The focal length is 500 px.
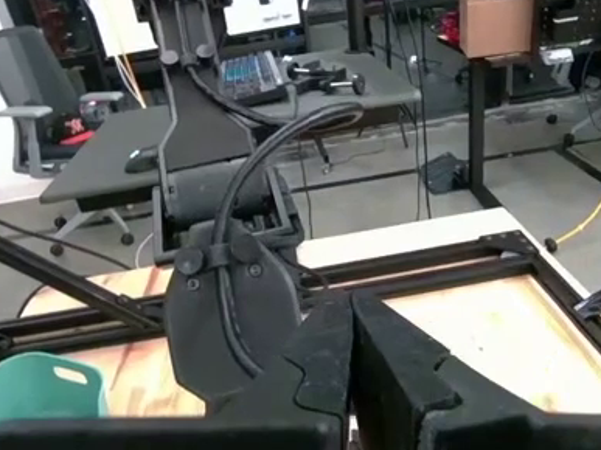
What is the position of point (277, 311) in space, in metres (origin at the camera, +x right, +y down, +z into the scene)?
(-0.010, 0.038, 0.224)

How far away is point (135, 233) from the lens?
9.404ft

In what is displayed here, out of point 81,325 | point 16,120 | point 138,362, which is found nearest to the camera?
point 138,362

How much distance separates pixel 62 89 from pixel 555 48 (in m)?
2.480

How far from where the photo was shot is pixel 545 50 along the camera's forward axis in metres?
2.044

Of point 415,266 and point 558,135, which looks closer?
point 415,266

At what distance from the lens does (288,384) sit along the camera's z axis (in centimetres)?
6.4

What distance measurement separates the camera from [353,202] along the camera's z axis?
2733 mm

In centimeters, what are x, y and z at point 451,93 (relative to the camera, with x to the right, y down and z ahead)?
(107.1, -93.2, 355.1)

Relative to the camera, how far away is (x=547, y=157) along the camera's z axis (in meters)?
2.974

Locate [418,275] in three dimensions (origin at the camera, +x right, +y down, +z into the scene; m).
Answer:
(0.159, 0.068, 0.676)

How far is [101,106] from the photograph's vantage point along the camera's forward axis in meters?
2.933

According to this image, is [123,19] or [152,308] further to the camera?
[123,19]

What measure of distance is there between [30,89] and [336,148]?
74.28 inches

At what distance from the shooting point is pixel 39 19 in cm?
331.2

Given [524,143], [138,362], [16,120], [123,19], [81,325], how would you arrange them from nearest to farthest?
[138,362] → [81,325] → [16,120] → [123,19] → [524,143]

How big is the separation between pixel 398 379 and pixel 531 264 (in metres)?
0.655

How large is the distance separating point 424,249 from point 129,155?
733mm

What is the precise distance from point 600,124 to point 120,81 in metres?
3.040

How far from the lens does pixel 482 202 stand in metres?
2.611

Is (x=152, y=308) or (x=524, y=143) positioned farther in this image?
(x=524, y=143)

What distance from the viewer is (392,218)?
2.520 meters

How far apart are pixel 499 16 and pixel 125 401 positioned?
6.945 feet
